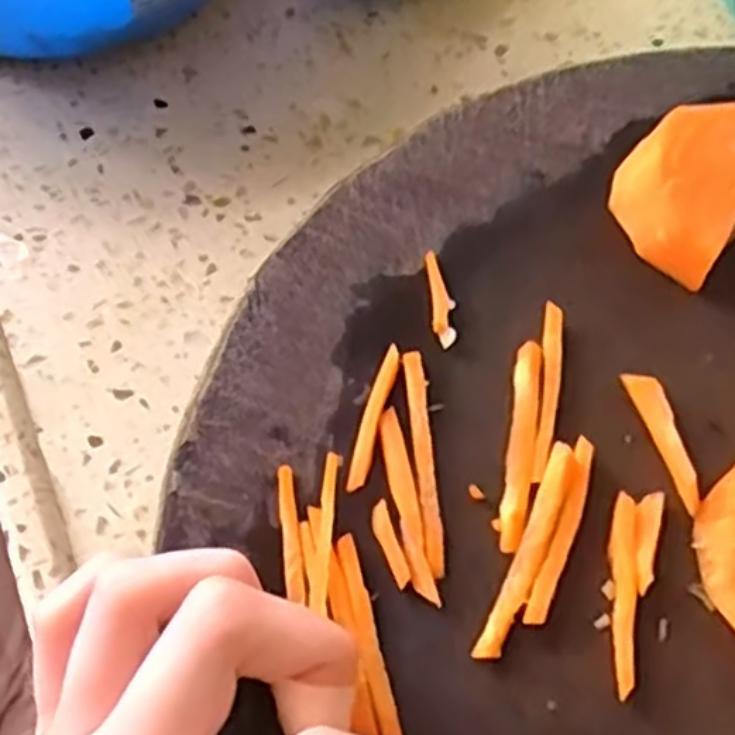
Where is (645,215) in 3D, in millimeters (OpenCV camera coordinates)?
(69, -39, 235)

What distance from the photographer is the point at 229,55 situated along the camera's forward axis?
1.083ft

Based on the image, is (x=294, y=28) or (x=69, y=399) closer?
(x=69, y=399)

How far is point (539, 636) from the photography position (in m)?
0.182

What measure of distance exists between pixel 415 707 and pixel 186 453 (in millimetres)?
71

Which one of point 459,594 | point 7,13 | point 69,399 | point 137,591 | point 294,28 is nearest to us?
point 137,591

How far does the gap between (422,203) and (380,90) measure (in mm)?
102

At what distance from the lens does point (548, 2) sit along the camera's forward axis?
35.8cm

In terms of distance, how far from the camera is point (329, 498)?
19.0 centimetres

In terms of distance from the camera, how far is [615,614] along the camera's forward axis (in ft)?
0.612

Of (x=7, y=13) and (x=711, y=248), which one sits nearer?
(x=711, y=248)

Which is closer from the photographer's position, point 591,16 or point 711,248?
point 711,248

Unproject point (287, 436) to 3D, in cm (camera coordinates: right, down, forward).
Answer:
(-1.9, 1.6, 20.1)

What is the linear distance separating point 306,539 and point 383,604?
20 mm

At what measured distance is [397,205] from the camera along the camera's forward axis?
0.239 m

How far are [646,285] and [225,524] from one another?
0.123 m

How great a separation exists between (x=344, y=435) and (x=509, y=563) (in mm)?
44

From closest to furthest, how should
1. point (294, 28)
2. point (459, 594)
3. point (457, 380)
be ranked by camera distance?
1. point (459, 594)
2. point (457, 380)
3. point (294, 28)

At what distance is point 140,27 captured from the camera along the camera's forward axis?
0.316 meters

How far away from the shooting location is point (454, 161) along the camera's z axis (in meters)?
0.250

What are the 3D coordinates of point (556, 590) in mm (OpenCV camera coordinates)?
(37, 45, 187)

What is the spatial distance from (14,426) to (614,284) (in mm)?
165

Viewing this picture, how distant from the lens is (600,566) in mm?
192
